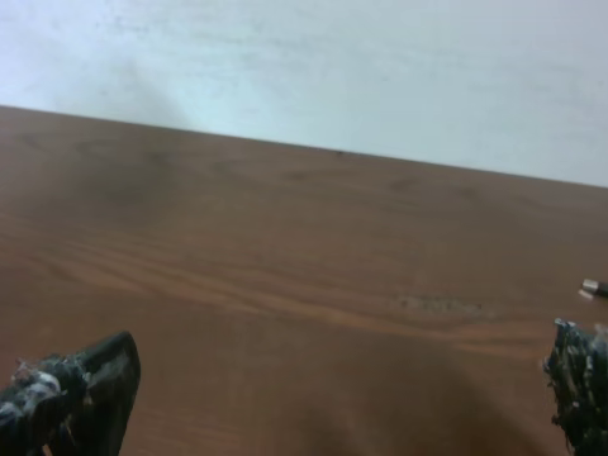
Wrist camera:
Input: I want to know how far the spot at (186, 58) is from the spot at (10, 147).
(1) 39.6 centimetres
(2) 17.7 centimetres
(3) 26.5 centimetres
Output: (3)
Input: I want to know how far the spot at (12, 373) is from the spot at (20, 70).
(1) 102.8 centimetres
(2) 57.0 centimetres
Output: (2)
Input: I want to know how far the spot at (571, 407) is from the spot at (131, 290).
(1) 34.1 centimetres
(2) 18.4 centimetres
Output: (1)
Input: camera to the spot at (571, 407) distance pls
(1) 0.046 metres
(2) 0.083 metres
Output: (2)
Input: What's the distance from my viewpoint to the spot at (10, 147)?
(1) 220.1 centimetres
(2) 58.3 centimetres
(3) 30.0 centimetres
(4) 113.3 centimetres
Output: (2)
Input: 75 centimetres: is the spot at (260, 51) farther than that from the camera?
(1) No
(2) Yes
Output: (1)
